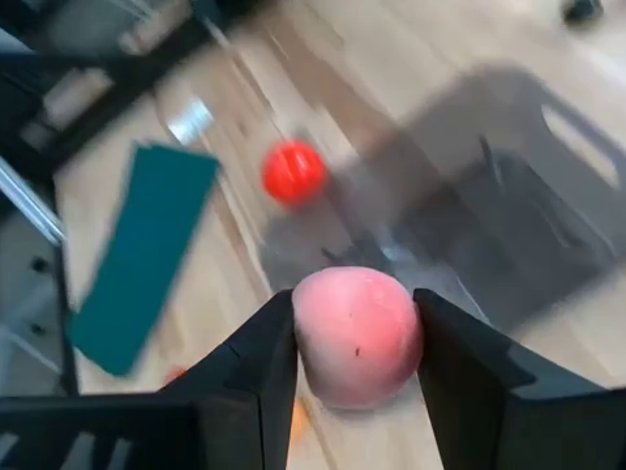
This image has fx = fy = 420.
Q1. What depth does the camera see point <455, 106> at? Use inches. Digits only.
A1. 10.9

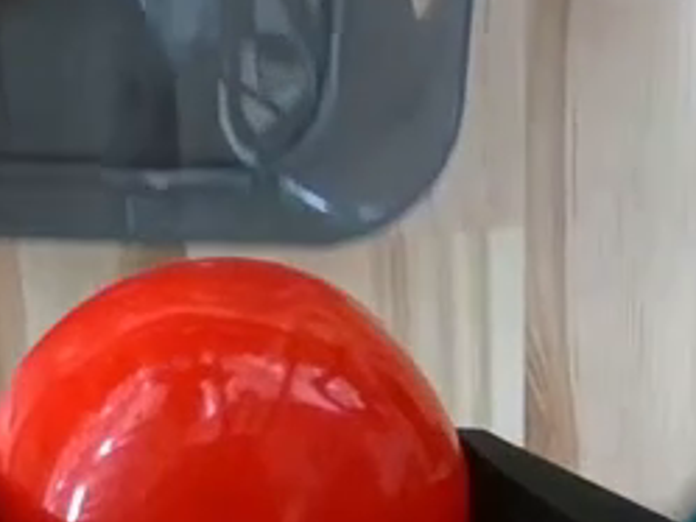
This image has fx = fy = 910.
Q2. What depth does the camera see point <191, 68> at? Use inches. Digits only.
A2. 9.1

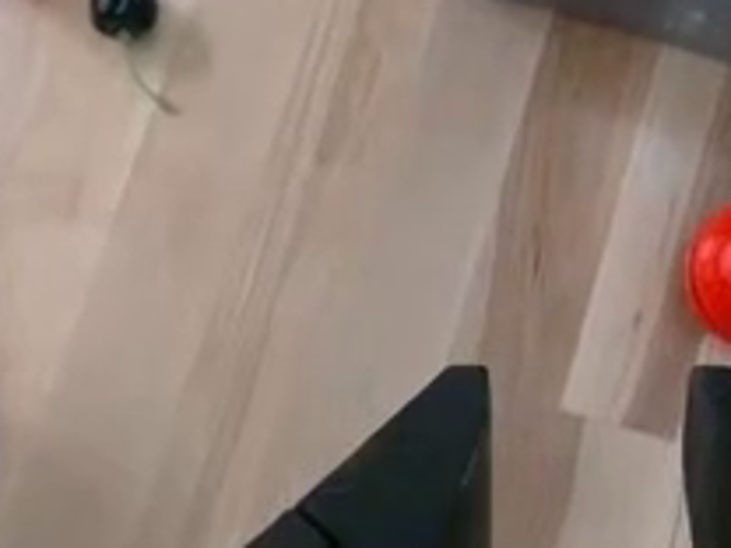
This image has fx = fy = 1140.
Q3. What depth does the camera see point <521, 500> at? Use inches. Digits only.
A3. 16.1

